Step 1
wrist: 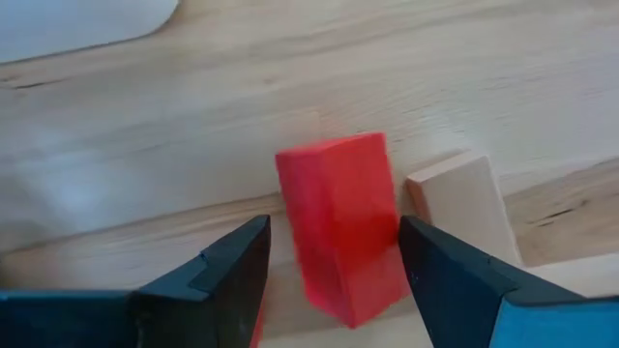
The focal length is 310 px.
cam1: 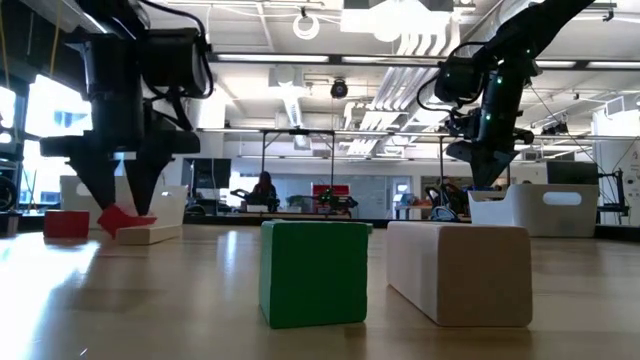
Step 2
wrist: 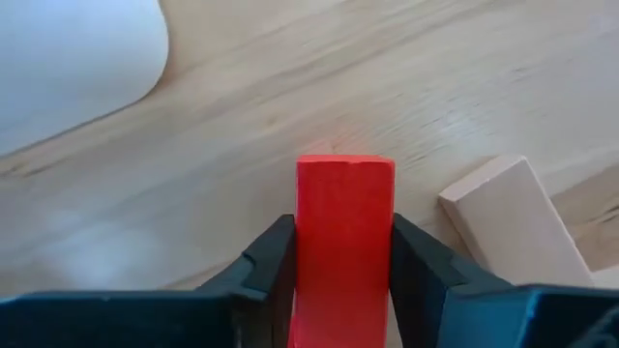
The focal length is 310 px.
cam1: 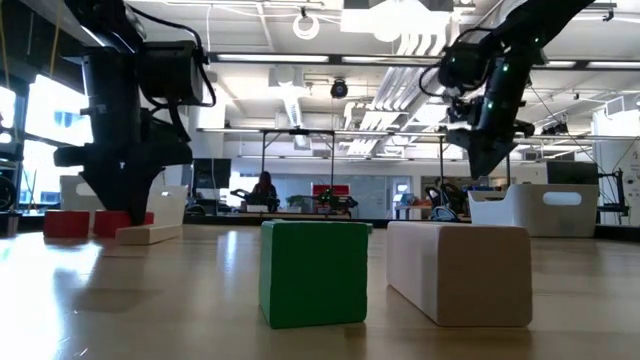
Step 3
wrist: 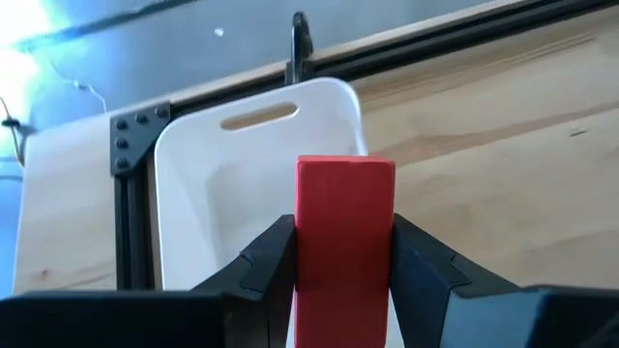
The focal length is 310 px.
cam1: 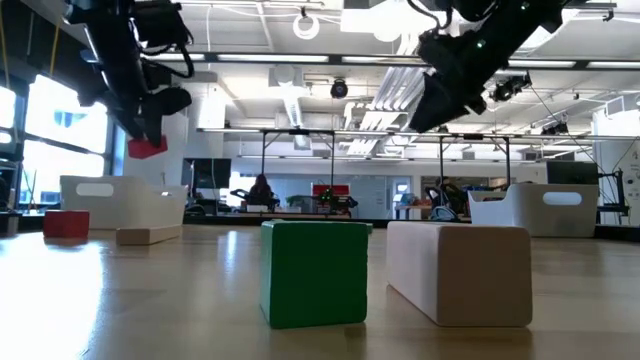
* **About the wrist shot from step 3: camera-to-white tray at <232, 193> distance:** 27.8 cm
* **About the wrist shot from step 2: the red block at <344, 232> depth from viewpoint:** 9.3 cm
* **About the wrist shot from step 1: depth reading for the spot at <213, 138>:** 12.8 cm
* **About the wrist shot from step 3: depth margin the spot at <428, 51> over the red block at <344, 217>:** 19.8 cm
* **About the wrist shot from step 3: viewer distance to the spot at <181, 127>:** 21.5 cm
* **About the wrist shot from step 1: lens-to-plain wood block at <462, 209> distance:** 12.1 cm
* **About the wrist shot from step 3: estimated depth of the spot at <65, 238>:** 28.8 cm
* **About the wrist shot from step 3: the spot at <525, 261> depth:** 22.8 cm
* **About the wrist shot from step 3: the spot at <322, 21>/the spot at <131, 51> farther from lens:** the spot at <131, 51>
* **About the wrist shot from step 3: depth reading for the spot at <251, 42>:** 146.1 cm
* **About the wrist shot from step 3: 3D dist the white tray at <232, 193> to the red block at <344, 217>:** 20.2 cm
